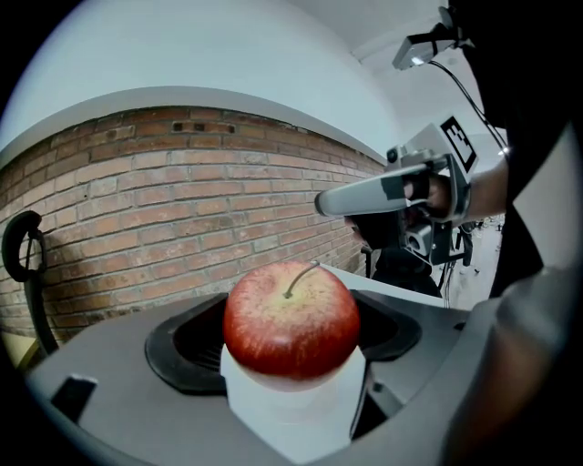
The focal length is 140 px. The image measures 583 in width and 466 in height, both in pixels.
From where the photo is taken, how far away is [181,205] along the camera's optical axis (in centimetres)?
35.0

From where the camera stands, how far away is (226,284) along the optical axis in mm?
449

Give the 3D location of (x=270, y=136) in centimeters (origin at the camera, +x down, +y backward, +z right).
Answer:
(-39.3, -50.5, -9.0)

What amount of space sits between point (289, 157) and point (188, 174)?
411 millimetres

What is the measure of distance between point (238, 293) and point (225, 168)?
1.517 feet

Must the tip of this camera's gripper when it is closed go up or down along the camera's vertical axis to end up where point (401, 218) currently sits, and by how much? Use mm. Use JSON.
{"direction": "up", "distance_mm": 67}

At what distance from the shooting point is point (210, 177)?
1.296ft

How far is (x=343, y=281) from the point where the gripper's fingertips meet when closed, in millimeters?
437

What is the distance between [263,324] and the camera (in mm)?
63

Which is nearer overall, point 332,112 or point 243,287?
point 243,287

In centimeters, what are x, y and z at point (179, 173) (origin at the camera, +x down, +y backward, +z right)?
(-17.7, -33.5, -34.2)

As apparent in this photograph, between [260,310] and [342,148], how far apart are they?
103.2cm

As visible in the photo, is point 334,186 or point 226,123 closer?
point 226,123

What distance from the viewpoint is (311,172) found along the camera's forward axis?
66.1 centimetres

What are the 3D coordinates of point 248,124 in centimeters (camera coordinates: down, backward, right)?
(-41.5, -44.1, -16.8)

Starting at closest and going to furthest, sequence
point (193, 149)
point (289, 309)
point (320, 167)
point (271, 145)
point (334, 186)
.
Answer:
point (289, 309) → point (193, 149) → point (271, 145) → point (320, 167) → point (334, 186)

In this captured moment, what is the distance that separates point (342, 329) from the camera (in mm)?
64

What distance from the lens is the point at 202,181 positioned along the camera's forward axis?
0.381 meters

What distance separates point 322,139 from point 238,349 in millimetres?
885

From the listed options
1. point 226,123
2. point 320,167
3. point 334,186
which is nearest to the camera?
point 226,123

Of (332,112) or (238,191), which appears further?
(332,112)

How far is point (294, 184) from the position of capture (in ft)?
1.974

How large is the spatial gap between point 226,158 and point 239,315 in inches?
19.60

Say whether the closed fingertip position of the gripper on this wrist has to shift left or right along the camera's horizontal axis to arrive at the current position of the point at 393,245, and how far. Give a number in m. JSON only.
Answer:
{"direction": "right", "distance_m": 0.117}

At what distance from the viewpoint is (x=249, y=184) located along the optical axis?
0.477 m

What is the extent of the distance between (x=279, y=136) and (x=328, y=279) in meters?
0.630

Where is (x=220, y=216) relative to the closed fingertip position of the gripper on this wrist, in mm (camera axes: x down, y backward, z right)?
(-103, -318, -244)
